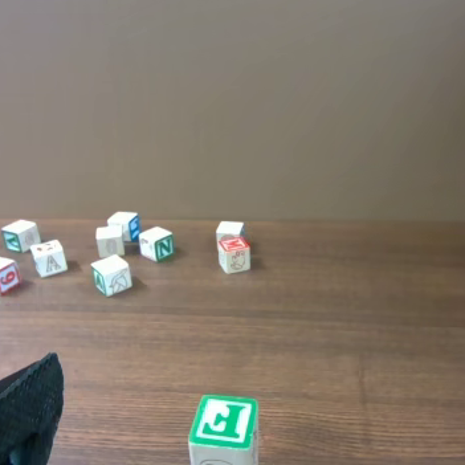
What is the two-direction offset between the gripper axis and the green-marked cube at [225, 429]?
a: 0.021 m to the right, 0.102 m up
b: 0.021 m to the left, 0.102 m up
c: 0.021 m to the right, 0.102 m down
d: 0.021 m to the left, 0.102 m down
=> d
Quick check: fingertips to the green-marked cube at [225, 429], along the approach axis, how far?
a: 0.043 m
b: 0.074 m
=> b
